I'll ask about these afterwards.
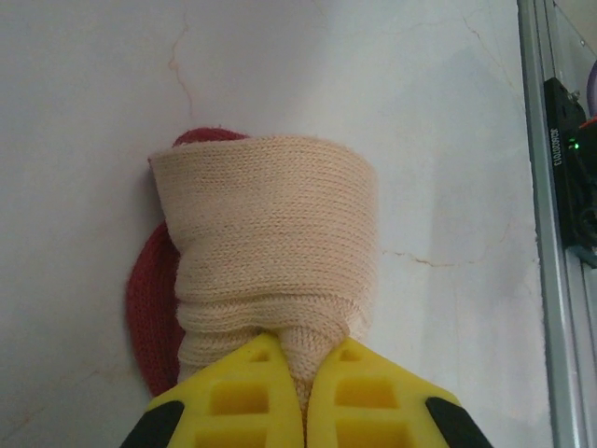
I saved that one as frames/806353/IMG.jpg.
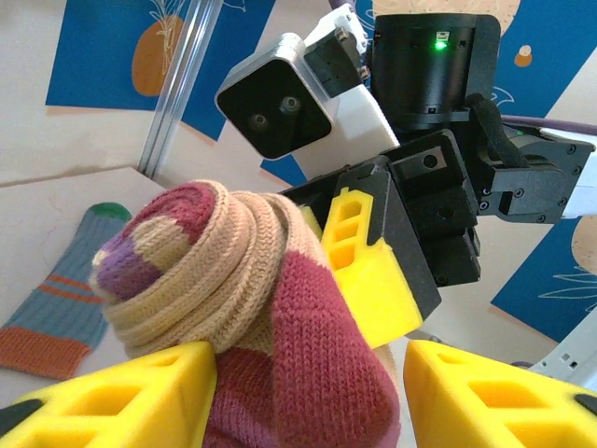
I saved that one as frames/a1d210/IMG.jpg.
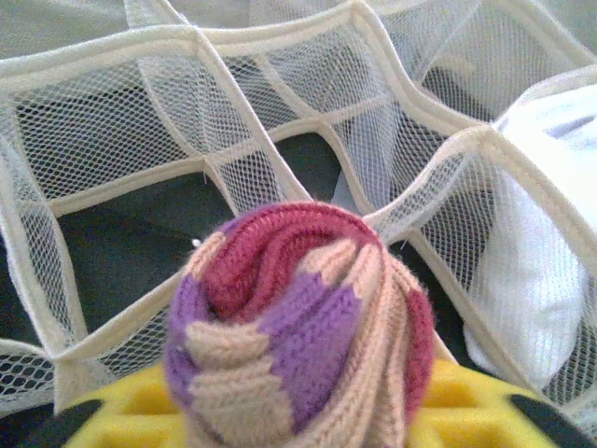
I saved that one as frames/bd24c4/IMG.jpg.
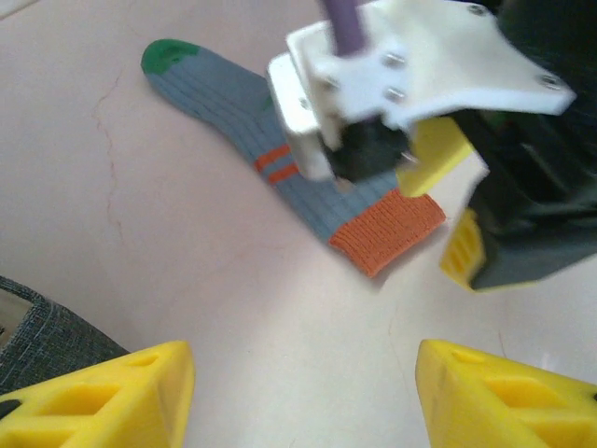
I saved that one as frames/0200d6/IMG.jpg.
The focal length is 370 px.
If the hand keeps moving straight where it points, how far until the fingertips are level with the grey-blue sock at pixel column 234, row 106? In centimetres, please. About 26.7 cm.
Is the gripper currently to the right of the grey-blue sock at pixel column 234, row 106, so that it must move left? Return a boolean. True
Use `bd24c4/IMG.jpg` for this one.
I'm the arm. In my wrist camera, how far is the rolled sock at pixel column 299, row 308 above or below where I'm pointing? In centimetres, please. 3.3 cm up.
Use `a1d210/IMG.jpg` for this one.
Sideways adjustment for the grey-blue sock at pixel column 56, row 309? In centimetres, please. 26.7 cm left.
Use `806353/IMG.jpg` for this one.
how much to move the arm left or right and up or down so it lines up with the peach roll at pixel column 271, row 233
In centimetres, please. 0.8 cm left, then 3.4 cm up.
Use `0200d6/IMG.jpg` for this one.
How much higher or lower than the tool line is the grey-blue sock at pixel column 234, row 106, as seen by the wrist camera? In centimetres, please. 2.5 cm up.
